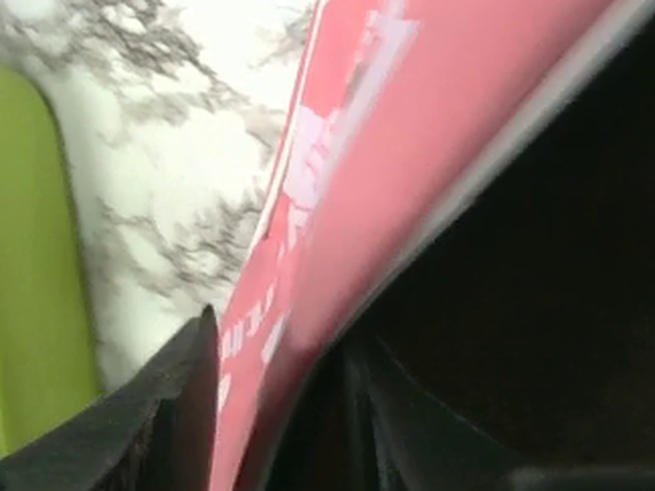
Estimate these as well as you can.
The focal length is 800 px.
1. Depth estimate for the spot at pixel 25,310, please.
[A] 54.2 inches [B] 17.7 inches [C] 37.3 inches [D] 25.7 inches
[B]
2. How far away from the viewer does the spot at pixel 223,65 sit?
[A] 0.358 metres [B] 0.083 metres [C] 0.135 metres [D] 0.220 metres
[A]
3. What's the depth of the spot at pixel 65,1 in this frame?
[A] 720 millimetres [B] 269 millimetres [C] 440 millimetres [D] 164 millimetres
[C]
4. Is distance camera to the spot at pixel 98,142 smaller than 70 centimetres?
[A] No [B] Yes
[B]
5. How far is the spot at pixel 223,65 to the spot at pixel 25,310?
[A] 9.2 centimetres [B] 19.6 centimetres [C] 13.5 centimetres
[B]
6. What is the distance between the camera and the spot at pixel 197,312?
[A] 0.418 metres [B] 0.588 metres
[A]
